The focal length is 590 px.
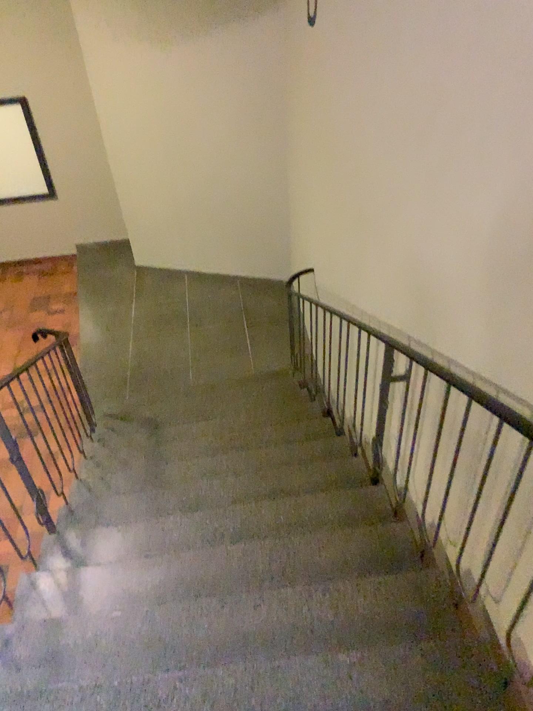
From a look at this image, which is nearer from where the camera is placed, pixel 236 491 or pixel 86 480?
pixel 236 491

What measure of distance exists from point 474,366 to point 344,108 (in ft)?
6.03

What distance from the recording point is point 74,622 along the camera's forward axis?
6.97 feet

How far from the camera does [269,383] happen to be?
4.77 m

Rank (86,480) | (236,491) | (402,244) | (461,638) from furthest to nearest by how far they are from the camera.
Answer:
1. (86,480)
2. (236,491)
3. (402,244)
4. (461,638)

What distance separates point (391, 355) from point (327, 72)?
1769 millimetres

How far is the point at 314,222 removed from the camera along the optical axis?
4531 mm

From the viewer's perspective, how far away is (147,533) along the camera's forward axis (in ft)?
8.87

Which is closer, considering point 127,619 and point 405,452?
point 127,619

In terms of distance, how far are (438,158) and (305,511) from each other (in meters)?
1.64

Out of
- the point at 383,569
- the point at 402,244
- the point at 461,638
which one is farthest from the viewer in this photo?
the point at 402,244

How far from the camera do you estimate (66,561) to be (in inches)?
98.2

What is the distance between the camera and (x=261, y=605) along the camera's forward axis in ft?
6.84

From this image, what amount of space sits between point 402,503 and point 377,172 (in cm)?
157

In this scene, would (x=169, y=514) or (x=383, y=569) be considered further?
(x=169, y=514)

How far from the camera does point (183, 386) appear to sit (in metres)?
4.94

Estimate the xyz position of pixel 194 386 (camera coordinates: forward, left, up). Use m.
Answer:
(4.91, 0.59, -0.32)

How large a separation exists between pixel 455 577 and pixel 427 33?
6.15ft

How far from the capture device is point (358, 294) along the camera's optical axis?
3.39 meters

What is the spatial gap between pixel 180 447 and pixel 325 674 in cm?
213

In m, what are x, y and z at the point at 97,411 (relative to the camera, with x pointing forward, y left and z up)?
(4.60, 1.31, -0.49)

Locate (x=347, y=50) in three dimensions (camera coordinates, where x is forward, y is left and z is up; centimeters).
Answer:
(290, -40, 147)

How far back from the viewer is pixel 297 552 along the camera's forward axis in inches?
94.5
